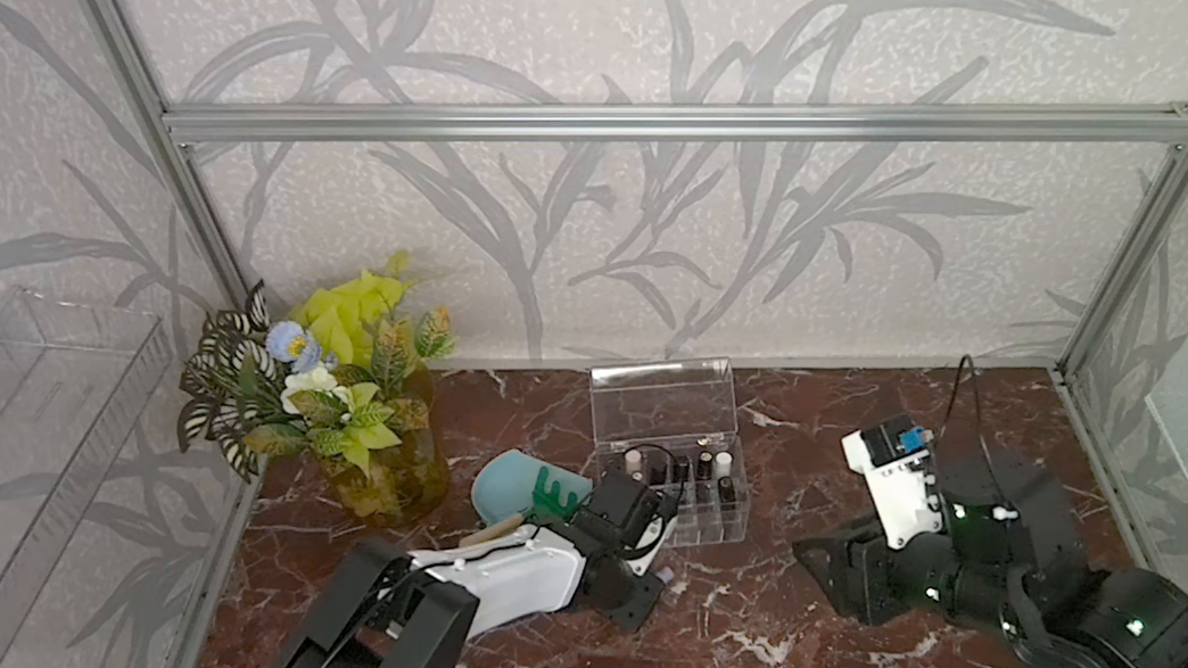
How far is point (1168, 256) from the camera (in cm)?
107.3
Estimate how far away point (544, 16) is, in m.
0.89
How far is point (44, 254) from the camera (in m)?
0.81
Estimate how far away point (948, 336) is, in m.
1.25
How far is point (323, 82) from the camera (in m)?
0.94
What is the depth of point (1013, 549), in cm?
51.1
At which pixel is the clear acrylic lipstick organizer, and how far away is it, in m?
(684, 410), 1.183 m
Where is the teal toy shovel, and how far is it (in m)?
(506, 483), 1.090 m
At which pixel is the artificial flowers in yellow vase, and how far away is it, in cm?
(340, 379), 89.8 cm
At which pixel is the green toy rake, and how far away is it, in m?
(547, 499), 1.069 m
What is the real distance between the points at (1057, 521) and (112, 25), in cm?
98.4
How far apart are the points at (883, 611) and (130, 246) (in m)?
0.89
